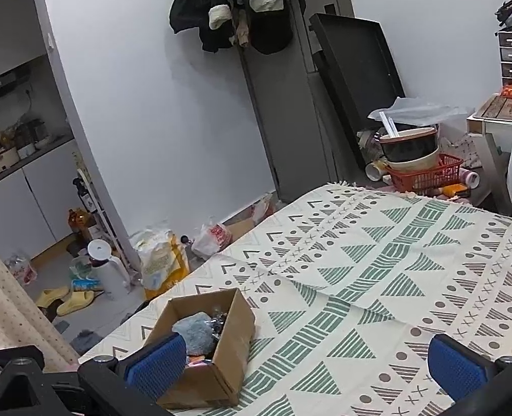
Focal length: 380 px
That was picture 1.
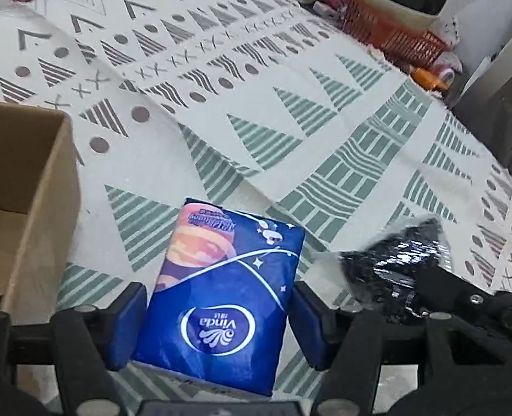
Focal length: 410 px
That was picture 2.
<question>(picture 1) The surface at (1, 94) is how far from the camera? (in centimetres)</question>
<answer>246.2</answer>
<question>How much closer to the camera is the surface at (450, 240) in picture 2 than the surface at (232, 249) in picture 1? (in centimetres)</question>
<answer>59.4</answer>
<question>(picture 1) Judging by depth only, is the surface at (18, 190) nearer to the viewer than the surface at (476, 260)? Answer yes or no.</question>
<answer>No.</answer>
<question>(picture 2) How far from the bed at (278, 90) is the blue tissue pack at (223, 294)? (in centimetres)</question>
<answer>35.0</answer>
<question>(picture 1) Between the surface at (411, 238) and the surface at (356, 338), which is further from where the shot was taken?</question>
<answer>surface at (411, 238)</answer>
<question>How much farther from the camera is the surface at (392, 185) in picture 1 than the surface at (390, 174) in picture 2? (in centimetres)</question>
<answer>63.6</answer>
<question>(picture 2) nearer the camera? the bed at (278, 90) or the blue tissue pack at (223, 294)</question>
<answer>blue tissue pack</answer>
